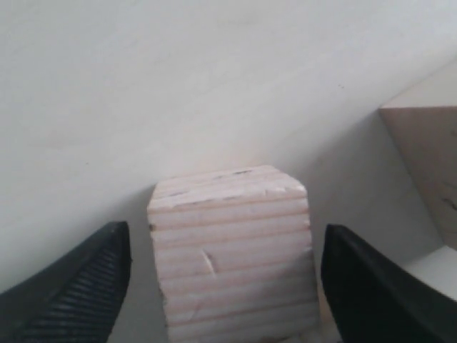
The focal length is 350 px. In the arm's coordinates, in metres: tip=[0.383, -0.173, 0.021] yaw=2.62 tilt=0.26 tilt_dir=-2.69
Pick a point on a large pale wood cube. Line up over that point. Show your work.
Large pale wood cube: at (230, 234)
Going straight down, the gripper lands at: (231, 249)
Offset right in the image: about -0.002 m
Offset up in the image: about 0.009 m
Image right, in the arm's axes = (cos(yaw), sin(yaw)) = (cos(2.62), sin(2.62)) = (-0.867, 0.498)
Image up, in the arm's axes = (-sin(yaw), cos(yaw)) = (-0.498, -0.867)
Move = offset right * image right + offset up * image up = -0.002 * (-0.867, 0.498) + 0.009 * (-0.498, -0.867) = (-0.003, -0.009) m
Target = tip + move = (0.383, -0.173) + (-0.003, -0.009) = (0.380, -0.182) m
Distance to move = sqrt((-0.003)^2 + (-0.009)^2) = 0.009 m
Lined up to begin with (within 0.02 m)? 0.009 < 0.02, so yes
